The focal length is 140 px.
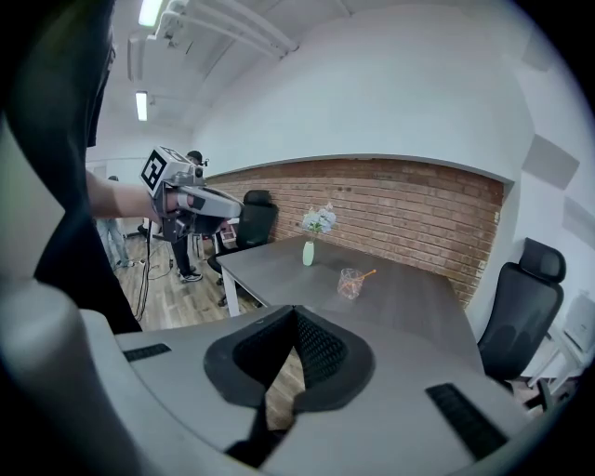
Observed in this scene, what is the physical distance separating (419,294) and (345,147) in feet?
3.119

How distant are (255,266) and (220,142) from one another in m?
2.267

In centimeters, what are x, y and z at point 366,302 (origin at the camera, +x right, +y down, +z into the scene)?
(27.0, 25.0, 48.2)

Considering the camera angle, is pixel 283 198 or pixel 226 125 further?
pixel 226 125

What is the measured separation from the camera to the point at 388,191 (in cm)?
81.7

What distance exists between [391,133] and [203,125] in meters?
3.743

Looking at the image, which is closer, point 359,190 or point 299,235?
point 359,190

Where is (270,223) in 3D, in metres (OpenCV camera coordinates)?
(-0.282, -0.150, 1.465)

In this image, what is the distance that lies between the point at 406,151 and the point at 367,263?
27.74 inches

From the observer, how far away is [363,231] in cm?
97.5

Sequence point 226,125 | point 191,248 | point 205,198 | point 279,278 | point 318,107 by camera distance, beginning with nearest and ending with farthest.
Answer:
point 205,198
point 279,278
point 318,107
point 226,125
point 191,248

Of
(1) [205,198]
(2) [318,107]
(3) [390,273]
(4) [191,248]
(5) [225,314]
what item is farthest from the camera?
(4) [191,248]

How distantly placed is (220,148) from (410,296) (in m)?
2.757

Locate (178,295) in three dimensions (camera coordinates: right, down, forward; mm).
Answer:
(-1324, 642, 1231)

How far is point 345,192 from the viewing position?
3.297 ft

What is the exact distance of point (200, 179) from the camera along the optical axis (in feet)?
0.748

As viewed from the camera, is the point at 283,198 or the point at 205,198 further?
the point at 283,198

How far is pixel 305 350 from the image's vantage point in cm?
8.5

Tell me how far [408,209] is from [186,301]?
2109mm

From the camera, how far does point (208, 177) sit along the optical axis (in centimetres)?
236.6

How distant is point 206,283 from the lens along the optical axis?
1542 mm

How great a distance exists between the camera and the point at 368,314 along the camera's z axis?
0.424 meters

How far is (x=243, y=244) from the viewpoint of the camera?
152.8 cm
